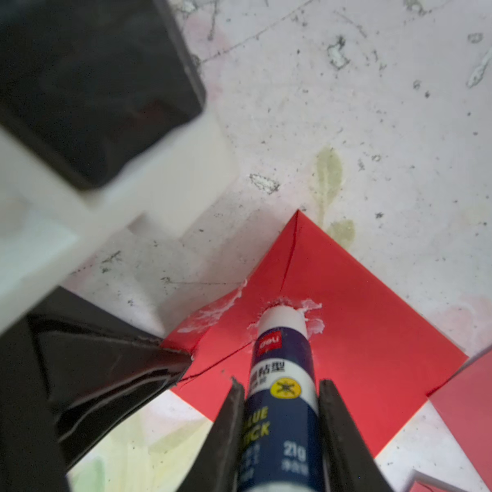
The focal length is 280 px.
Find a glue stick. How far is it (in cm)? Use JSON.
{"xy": [280, 465], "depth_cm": 6.2}
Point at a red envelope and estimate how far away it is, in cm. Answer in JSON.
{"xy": [386, 357], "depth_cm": 14.2}
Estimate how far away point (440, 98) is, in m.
0.13
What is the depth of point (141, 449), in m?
0.15
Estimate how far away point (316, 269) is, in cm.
13.8
